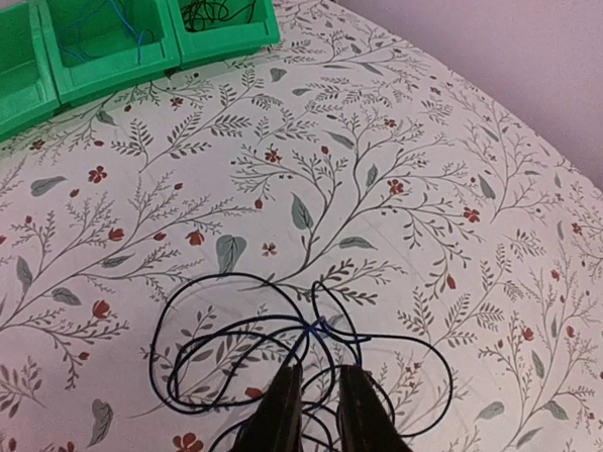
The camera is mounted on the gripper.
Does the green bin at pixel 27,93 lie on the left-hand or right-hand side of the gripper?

Left.

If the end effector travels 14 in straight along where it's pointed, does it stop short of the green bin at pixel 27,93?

No.

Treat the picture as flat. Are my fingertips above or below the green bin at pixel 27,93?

Below.

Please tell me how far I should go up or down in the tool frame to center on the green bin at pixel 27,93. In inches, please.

Up: 3.2 in.

